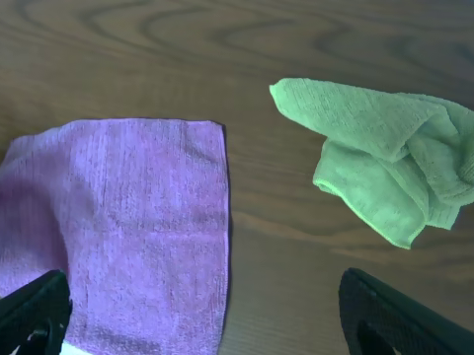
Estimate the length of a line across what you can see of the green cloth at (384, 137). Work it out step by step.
Real size ≈ 21.0 cm
Edges: (308, 79), (470, 203)
Apparent size = √((470 - 308)² + (203 - 79)²) = 204 px
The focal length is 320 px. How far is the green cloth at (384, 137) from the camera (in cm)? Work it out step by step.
Distance = focal length · real size / apparent size = 320 · 21.0 / 204 = 32.9 cm
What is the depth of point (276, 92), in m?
0.389
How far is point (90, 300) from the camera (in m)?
0.375
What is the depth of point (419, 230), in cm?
34.2
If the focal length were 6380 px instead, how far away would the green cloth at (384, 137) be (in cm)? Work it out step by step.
Distance = focal length · real size / apparent size = 6380 · 21.0 / 204 = 656.8 cm
